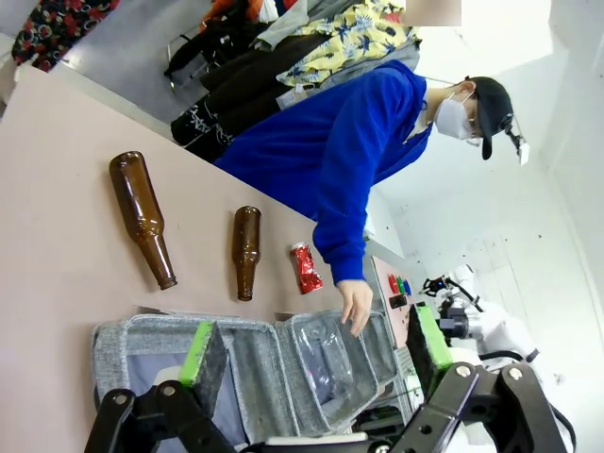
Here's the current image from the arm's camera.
How far away from the viewer does point (x=217, y=104) sit? Report lengths in cm. Round it. Spell it out. one hundred forty centimetres
In terms of distance from the camera, does point (x=421, y=189) exceed the red can at pixel (x=305, y=268)? (yes/no) yes
Where along the depth axis is point (x=58, y=261), counting from the camera? Report lengths in cm. Round it. Spell it out. thirty-two centimetres
